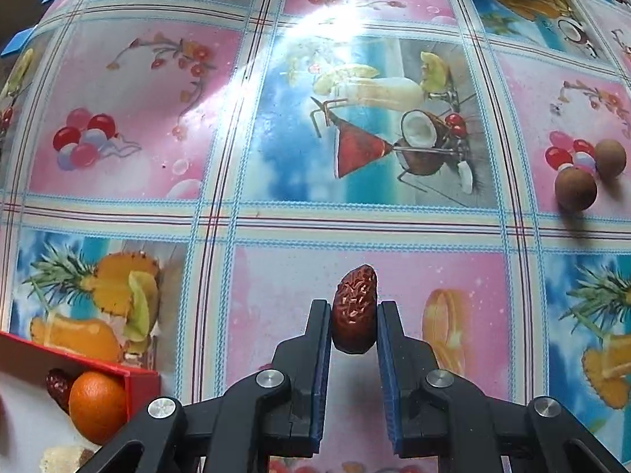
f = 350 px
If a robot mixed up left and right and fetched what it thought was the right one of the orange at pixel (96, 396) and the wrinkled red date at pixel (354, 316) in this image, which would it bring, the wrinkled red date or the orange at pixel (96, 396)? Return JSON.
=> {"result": "the orange"}
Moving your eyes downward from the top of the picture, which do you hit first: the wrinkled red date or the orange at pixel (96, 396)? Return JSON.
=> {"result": "the wrinkled red date"}
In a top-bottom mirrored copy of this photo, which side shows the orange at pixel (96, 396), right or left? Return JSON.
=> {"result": "left"}
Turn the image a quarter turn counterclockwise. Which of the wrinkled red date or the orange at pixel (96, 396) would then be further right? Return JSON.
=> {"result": "the orange"}
